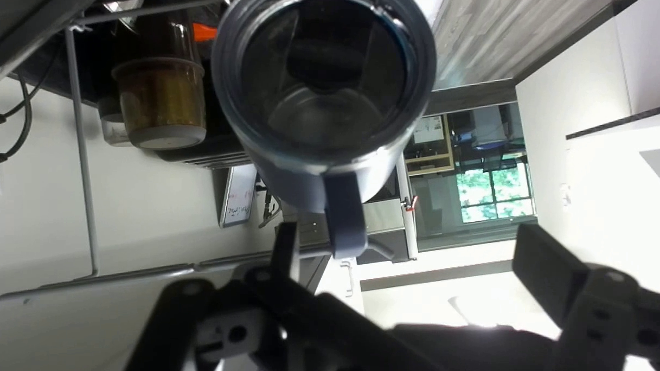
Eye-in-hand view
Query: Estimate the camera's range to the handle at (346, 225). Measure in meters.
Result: The depth is 0.172 meters.
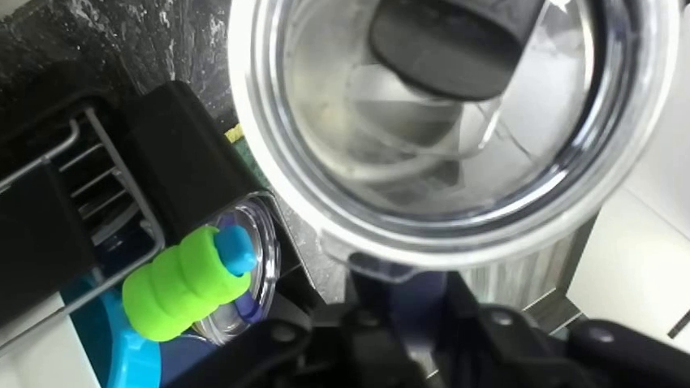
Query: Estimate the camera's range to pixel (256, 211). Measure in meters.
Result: The depth is 0.334 meters.
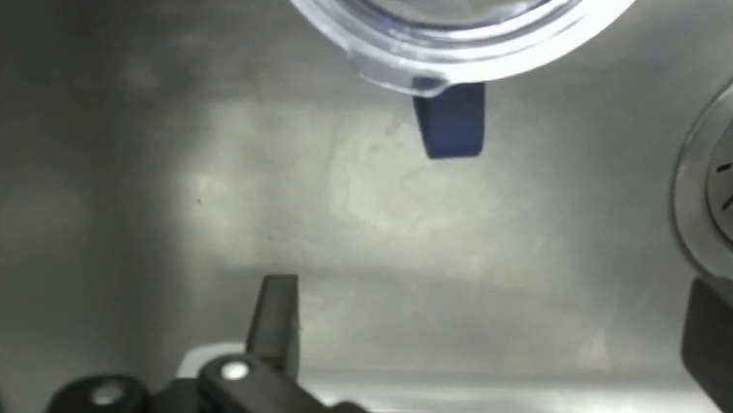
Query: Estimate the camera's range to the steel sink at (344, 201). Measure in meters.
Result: The depth is 0.289 meters.
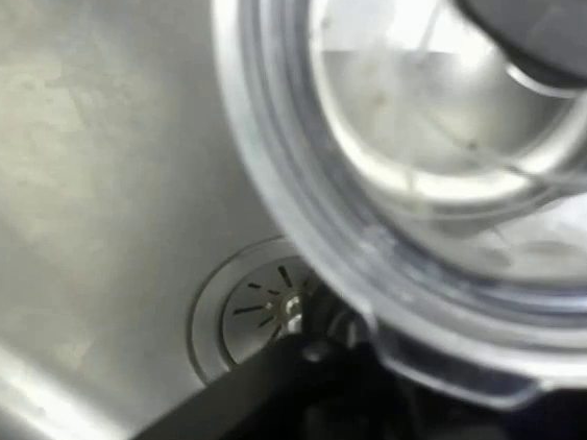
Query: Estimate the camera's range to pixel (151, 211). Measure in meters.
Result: The depth is 0.353 meters.
